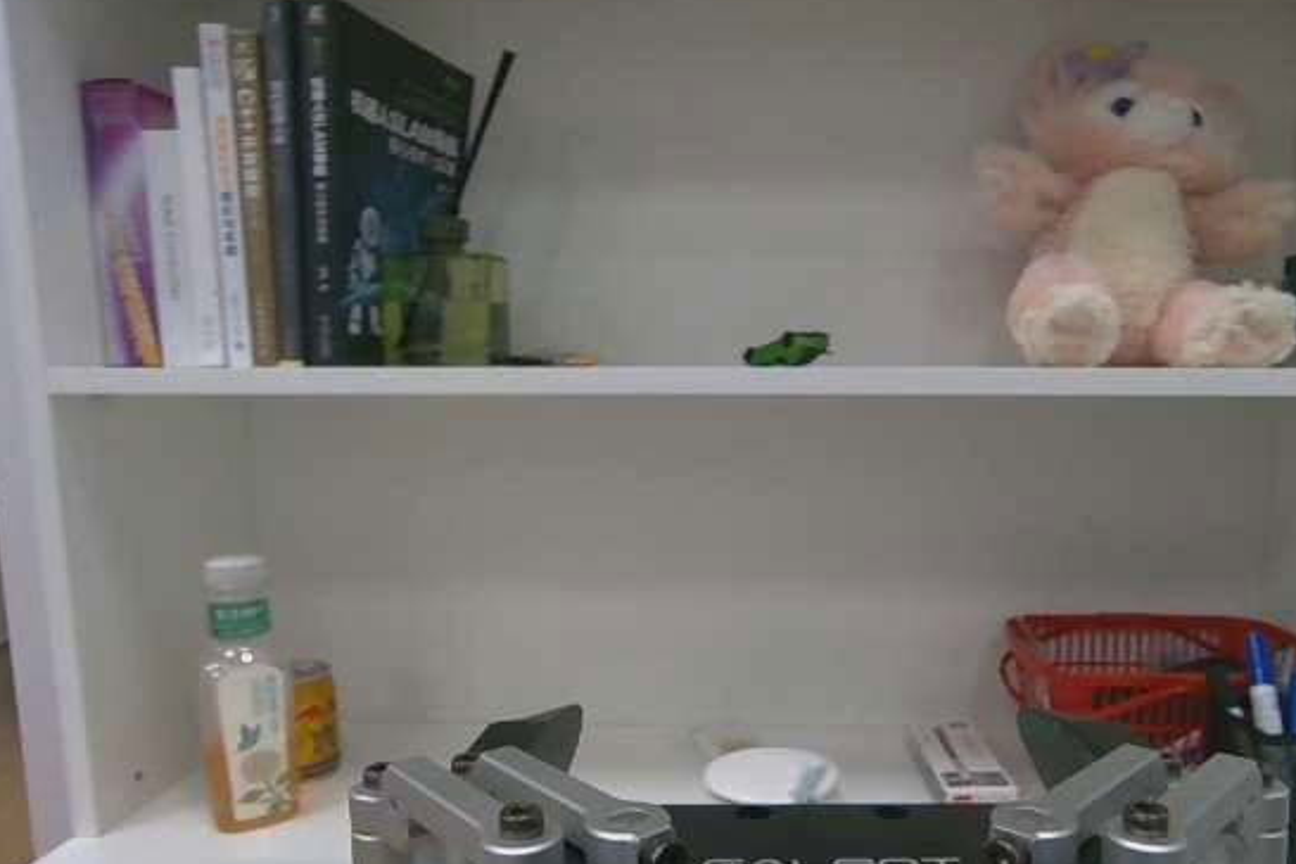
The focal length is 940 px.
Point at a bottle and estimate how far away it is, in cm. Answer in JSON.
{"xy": [245, 687], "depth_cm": 68.9}
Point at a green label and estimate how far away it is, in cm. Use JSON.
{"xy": [231, 620], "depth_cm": 69.2}
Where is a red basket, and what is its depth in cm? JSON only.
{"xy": [1116, 684], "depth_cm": 71.4}
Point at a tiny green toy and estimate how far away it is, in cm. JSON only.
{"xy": [801, 347], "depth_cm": 75.1}
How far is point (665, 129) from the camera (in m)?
0.84
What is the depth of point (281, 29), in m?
0.65
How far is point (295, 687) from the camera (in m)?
0.77
